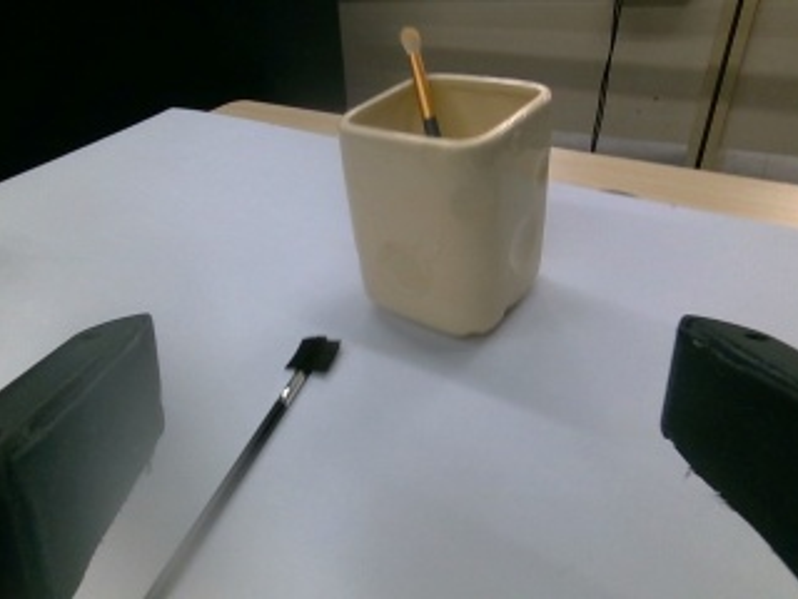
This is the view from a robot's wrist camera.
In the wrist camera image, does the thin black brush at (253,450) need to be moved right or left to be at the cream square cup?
Right.
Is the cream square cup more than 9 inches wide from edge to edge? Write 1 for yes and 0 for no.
0
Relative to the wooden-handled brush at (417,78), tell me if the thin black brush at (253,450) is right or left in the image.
Left.
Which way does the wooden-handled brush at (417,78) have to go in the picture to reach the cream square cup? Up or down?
Down.
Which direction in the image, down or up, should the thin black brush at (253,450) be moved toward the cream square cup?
Up.
